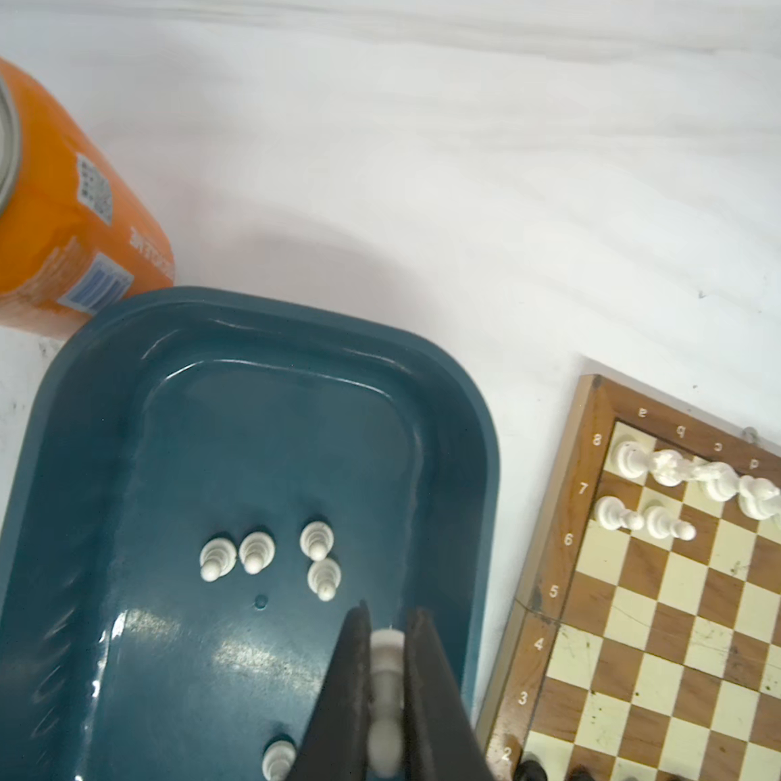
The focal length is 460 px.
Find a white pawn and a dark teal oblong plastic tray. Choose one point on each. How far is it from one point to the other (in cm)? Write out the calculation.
White pawn: at (216, 552), depth ≈ 20.7 cm
Dark teal oblong plastic tray: at (230, 415), depth ≈ 21.8 cm
Difference across the image ≈ 5.8 cm
Depth difference = 21.8 − 20.7 = 1.1 cm
Distance = √(difference across the image² + depth difference²) = √(5.8² + 1.1²) = 5.9 cm
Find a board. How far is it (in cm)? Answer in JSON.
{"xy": [702, 660], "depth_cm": 24.5}
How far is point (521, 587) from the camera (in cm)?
23.9
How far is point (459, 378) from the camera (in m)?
0.175
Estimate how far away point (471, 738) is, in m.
0.063
